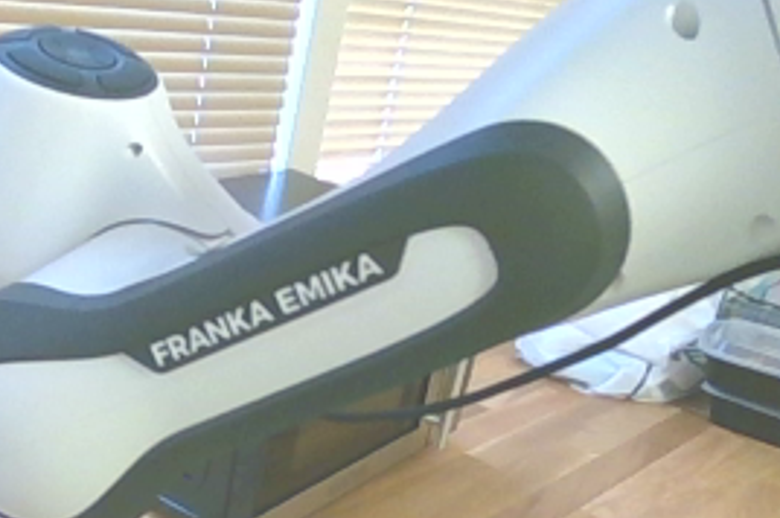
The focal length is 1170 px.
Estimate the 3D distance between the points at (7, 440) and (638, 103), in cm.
22.7
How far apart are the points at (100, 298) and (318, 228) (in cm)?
9.2
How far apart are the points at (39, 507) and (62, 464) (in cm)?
2.3
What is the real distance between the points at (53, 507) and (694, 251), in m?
0.226
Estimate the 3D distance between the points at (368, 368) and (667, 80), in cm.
11.6
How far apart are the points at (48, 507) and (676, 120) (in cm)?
23.8
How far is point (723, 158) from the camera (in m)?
0.327
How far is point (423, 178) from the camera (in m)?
0.335
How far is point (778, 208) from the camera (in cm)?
33.4
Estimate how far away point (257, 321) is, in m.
0.363
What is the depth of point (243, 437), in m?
0.387
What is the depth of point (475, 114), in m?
0.342
